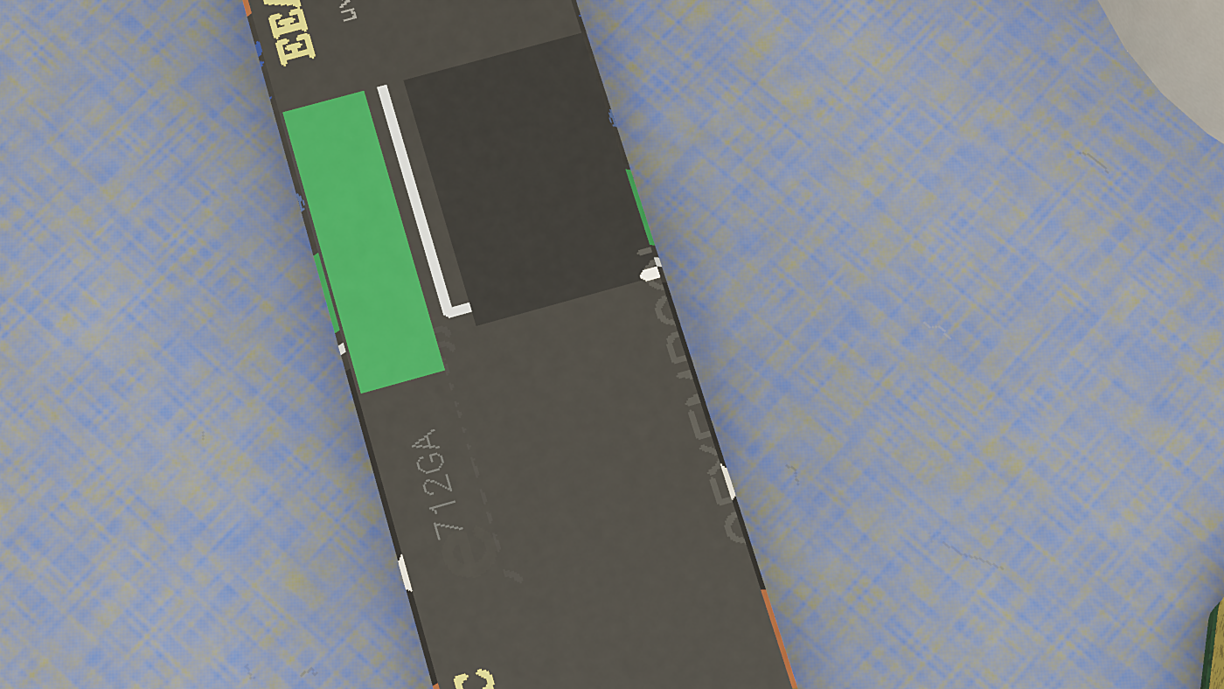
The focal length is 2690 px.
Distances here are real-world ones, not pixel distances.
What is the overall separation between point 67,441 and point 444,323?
0.236 ft

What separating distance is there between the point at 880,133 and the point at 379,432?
0.348 feet

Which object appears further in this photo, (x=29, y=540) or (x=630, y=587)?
(x=29, y=540)

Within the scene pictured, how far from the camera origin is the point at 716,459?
0.380 metres

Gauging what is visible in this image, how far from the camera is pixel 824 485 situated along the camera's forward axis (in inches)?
16.46

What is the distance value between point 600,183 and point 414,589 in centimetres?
6.6

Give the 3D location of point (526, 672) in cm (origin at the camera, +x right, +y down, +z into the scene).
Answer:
(-1.2, 4.5, 37.0)

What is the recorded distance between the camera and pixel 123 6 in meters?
0.445

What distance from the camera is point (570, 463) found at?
380 millimetres

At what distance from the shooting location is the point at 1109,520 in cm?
41.6

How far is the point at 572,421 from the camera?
1.252 feet

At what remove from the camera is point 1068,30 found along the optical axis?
44.4cm

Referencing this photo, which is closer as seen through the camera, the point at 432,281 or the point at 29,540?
the point at 432,281

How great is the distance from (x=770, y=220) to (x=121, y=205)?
10.4 centimetres

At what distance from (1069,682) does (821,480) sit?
0.049 m

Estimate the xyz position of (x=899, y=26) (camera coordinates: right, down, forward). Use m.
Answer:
(0.047, -0.052, 0.444)

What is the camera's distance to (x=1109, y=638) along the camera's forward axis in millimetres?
410

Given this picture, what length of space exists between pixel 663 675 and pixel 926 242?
9.8 cm

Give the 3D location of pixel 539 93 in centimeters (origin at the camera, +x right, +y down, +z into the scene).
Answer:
(-1.1, -3.7, 39.8)

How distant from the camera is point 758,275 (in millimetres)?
430
